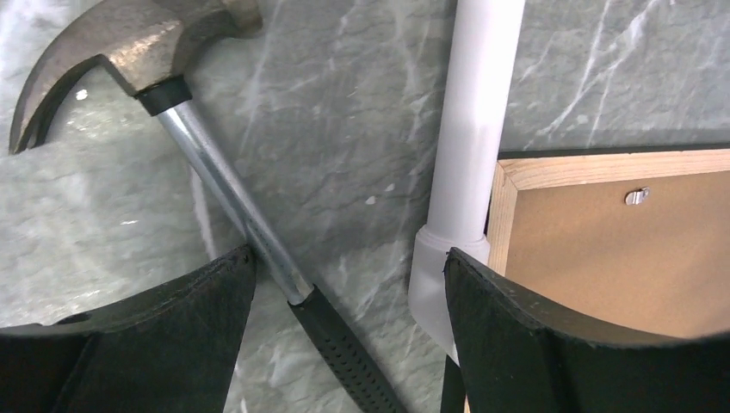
Can you confirm the white plastic pipe lies to the right of the end effector? Yes or no?
yes

Is the white plastic pipe beyond where the jaws end up after a 40 mm advance along their pointing direction? Yes or no?
yes

Check whether the silver shaft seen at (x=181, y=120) lies right of the TCP. Yes or no?
no

how far do I still have to push forward to be even with the silver shaft
(in mm)
15

